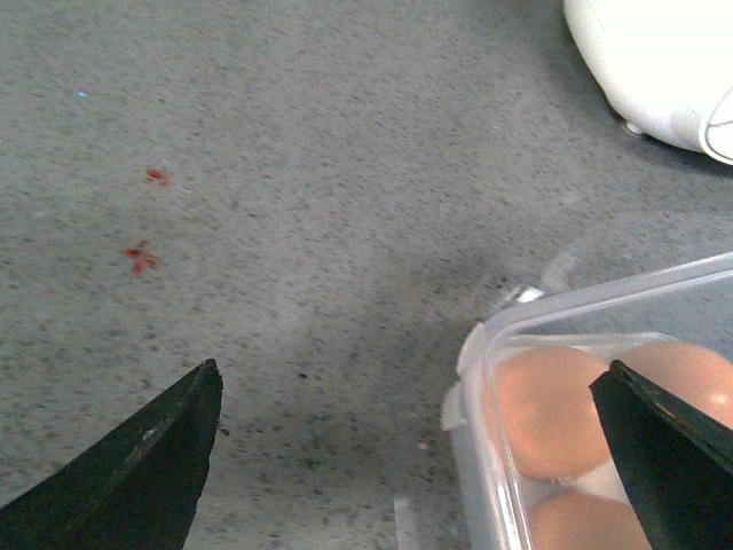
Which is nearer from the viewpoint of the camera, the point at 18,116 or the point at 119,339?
the point at 119,339

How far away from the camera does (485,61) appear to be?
330mm

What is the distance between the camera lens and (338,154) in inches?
9.89

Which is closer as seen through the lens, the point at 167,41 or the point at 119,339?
the point at 119,339

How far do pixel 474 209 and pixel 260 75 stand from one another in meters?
0.15

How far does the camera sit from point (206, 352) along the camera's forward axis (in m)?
0.18

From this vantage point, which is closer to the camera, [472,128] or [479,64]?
[472,128]

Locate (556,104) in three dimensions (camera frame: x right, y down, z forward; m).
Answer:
(0.132, -0.123, 0.316)

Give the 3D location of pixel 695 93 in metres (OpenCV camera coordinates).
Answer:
(0.183, -0.105, 0.251)

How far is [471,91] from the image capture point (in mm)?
306

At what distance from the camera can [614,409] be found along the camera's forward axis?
3.70 inches

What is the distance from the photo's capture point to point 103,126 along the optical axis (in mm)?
232

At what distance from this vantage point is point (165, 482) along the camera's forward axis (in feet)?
0.25

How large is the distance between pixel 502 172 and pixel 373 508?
7.68 inches

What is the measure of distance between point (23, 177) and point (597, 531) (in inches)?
10.26

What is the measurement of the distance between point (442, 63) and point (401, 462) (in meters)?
0.27

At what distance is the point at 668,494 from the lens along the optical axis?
0.263 feet

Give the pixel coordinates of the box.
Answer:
[481,366]
